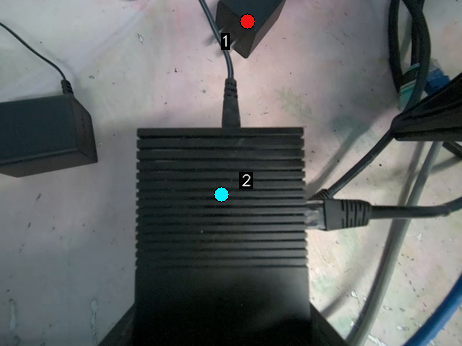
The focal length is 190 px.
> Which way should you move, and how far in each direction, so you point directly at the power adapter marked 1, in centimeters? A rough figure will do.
right 2; up 12
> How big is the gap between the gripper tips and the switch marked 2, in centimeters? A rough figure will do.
5
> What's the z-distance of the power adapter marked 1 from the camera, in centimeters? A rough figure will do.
14
